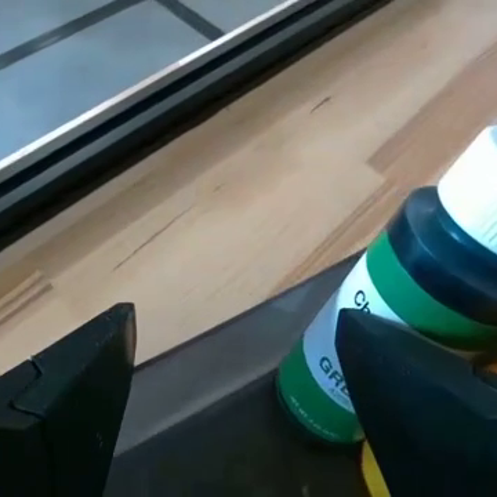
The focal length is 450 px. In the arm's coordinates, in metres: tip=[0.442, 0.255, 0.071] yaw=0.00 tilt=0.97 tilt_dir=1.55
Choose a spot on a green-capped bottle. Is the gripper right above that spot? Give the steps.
Green-capped bottle: pixel (320, 362)
Going straight down, the gripper lands at: (228, 400)
Offset right in the image: about 0.024 m
Offset up in the image: about 0.000 m
Image right, in the arm's axes = (cos(yaw), sin(yaw)) = (cos(0.00), sin(0.00)) = (1.000, 0.000)
Image up, in the arm's axes = (-sin(yaw), cos(yaw)) = (0.000, 1.000)
Move = offset right * image right + offset up * image up = 0.024 * (1.000, 0.000) + 0.000 * (0.000, 1.000) = (0.024, 0.000) m
Goal = tip + move = (0.442, 0.255) + (0.024, 0.000) = (0.466, 0.255) m
Distance to move = sqrt(0.024^2 + 0.000^2) = 0.024 m
Lined up (within 0.02 m)? 0.024 >= 0.02, so no
